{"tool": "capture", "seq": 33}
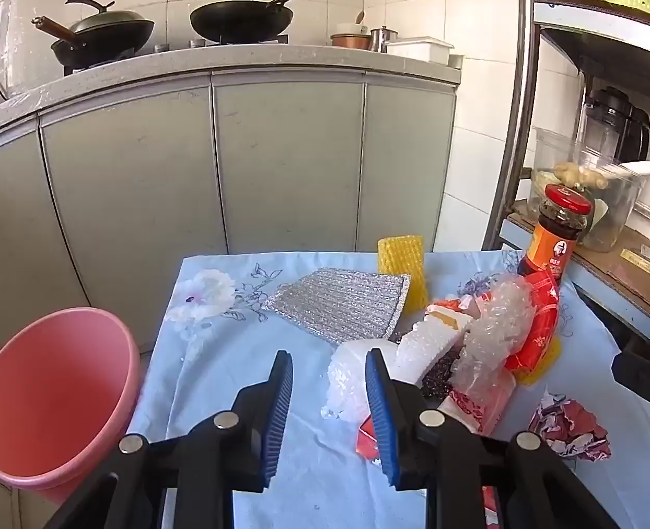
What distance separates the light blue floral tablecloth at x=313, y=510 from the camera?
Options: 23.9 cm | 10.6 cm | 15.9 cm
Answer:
15.9 cm
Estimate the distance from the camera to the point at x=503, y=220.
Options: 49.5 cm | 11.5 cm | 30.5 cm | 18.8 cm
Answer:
49.5 cm
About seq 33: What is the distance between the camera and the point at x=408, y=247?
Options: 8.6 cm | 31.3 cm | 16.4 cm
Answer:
31.3 cm
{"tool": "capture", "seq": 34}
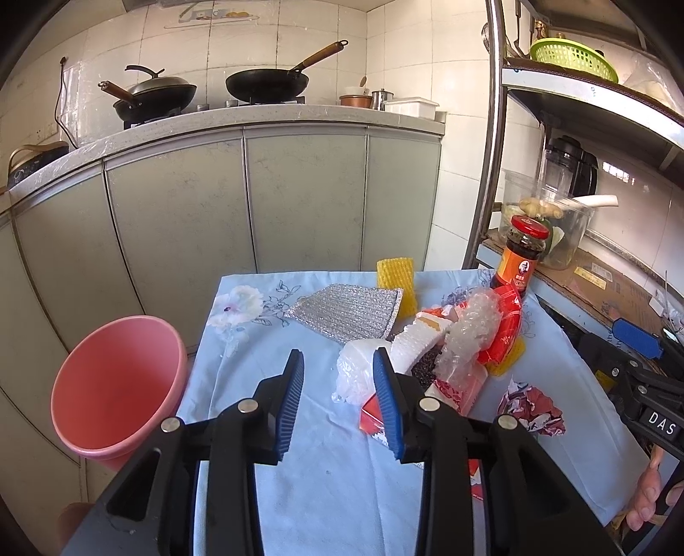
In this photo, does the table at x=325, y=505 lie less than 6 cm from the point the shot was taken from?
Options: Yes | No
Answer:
No
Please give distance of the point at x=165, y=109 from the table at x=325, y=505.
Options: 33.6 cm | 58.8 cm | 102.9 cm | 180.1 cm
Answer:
102.9 cm
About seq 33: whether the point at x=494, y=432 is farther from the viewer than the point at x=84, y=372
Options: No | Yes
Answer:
No
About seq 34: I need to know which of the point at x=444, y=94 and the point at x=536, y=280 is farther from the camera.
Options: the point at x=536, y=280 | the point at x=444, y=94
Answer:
the point at x=444, y=94
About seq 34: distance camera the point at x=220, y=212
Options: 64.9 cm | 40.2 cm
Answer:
64.9 cm
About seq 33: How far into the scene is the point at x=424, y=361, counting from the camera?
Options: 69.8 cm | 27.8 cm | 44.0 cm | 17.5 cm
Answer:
17.5 cm
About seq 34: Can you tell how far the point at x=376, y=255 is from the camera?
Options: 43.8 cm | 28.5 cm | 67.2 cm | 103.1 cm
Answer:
103.1 cm
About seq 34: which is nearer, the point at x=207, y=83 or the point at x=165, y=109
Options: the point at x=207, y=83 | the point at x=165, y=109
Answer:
the point at x=165, y=109
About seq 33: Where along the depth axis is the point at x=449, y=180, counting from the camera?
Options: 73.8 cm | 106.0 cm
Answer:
106.0 cm
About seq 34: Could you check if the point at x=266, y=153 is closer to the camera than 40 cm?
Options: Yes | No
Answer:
No
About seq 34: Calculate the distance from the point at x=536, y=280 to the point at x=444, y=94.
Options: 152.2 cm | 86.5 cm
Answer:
86.5 cm
